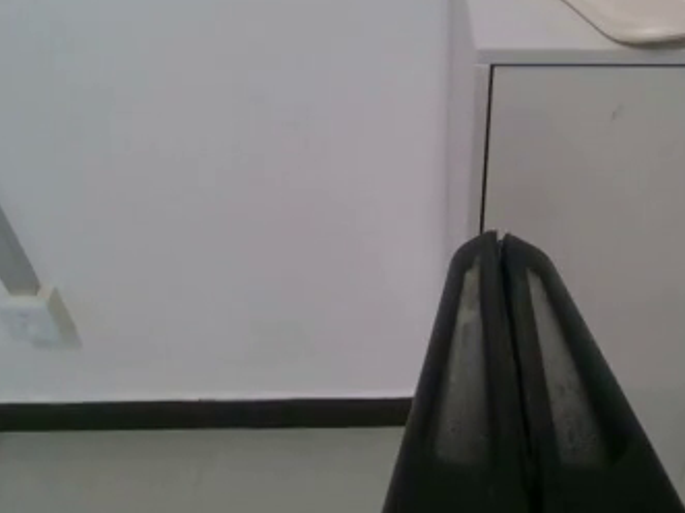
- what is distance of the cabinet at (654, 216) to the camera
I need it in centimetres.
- 40.9cm from the camera.
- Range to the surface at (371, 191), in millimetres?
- 688mm from the camera.
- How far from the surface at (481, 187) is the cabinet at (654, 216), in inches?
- Straight line: 4.6in.
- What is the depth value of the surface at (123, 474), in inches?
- Looks like 35.4in.
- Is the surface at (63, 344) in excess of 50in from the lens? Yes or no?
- No.
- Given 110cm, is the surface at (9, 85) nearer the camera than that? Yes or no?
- Yes.
